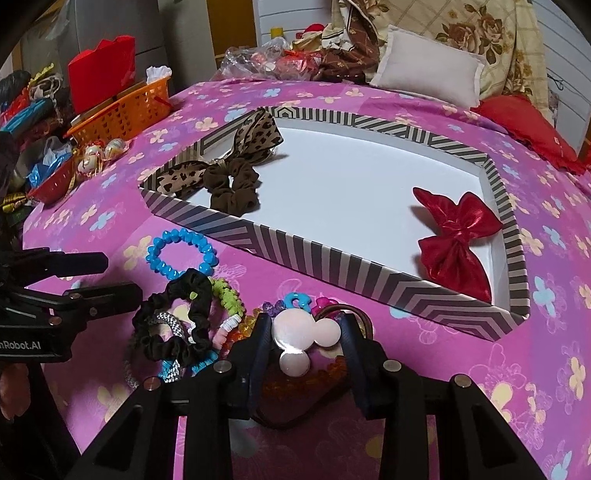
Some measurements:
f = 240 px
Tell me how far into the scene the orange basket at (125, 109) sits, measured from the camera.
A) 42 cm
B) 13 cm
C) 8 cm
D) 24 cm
A) 42 cm
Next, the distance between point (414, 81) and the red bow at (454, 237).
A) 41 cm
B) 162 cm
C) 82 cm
C) 82 cm
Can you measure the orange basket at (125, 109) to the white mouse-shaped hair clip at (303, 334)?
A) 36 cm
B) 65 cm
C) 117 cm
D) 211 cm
B) 65 cm
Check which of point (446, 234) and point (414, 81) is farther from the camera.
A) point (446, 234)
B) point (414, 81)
B) point (414, 81)
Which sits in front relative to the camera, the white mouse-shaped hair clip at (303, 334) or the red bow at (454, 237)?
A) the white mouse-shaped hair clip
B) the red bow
A) the white mouse-shaped hair clip
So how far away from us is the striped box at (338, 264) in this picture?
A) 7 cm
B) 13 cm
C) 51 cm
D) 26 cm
B) 13 cm
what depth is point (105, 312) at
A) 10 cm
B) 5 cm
A) 10 cm
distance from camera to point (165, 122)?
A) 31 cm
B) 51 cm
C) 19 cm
B) 51 cm
